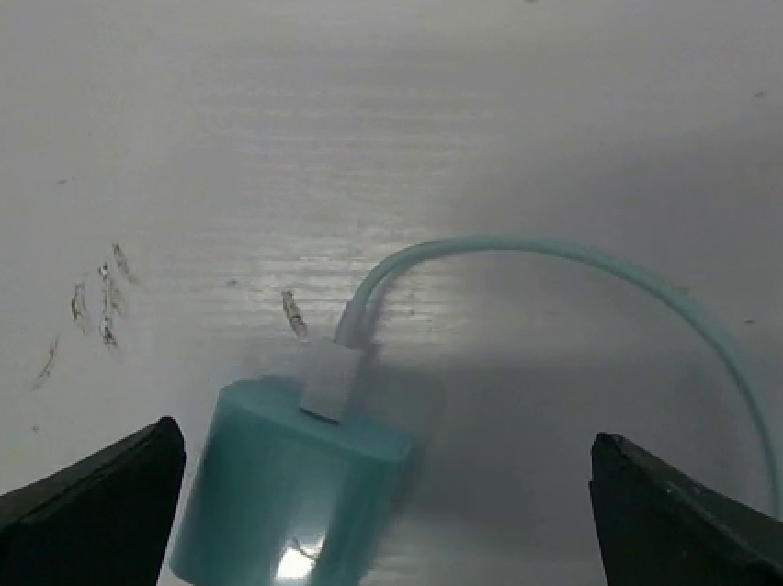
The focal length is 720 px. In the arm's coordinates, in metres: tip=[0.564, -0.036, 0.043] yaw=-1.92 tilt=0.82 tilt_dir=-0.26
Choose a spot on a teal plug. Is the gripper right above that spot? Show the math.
Teal plug: at (293, 502)
Where the gripper would land: (390, 440)
Error right in the image ~ -0.019 m
Error up in the image ~ -0.012 m
Image right, in the arm's axes = (cos(yaw), sin(yaw)) = (cos(-1.92), sin(-1.92)) = (-0.342, -0.940)
Image up, in the arm's axes = (-sin(yaw), cos(yaw)) = (0.940, -0.342)
Move = error right * image right + error up * image up = -0.019 * (-0.342, -0.940) + (-0.012) * (0.940, -0.342) = (-0.005, 0.022) m
Goal = tip + move = (0.564, -0.036) + (-0.005, 0.022) = (0.559, -0.014) m
Distance to move = sqrt((-0.005)**2 + 0.022**2) = 0.023 m
Lined up (within 0.02 m)? 0.023 >= 0.02, so no
